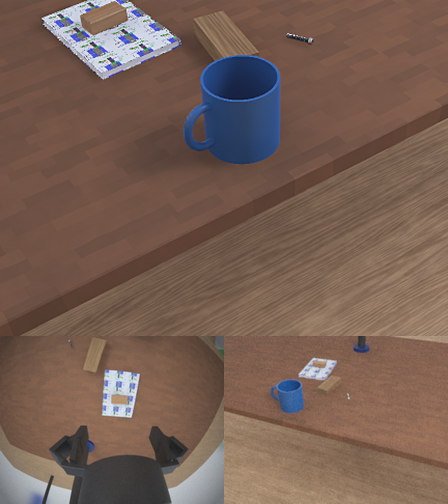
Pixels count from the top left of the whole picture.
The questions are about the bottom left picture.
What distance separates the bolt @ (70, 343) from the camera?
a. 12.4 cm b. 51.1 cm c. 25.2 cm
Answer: c.
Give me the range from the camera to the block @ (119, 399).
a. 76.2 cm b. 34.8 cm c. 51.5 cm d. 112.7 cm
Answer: b.
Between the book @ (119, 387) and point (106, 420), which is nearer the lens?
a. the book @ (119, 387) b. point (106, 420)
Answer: a.
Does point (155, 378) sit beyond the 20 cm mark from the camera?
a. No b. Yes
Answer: b.
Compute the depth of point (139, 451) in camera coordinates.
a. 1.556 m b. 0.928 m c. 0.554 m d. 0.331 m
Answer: c.
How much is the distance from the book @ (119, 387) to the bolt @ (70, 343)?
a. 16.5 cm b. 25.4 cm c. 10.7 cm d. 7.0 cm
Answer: b.
